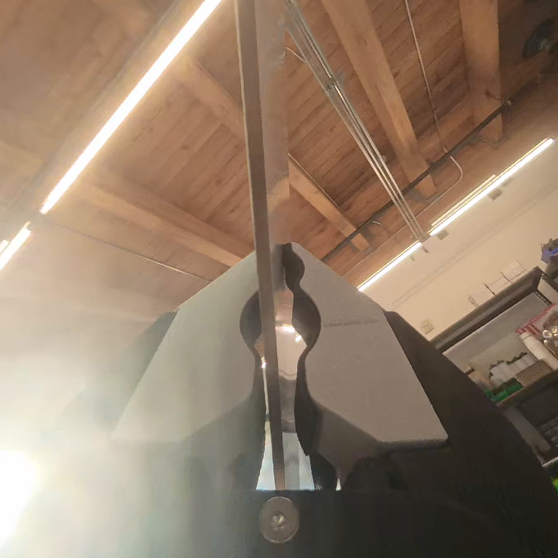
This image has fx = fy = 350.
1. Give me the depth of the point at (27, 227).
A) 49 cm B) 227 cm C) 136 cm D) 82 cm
C) 136 cm
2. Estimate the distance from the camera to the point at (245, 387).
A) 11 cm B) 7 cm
B) 7 cm
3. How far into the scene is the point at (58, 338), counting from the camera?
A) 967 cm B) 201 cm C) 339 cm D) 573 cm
C) 339 cm
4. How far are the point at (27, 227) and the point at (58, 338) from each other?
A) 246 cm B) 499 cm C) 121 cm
A) 246 cm
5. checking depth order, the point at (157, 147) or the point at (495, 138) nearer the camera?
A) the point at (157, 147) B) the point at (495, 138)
A) the point at (157, 147)
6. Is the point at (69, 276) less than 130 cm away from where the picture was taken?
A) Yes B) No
B) No
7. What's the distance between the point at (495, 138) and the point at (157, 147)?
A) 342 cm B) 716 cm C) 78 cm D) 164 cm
A) 342 cm
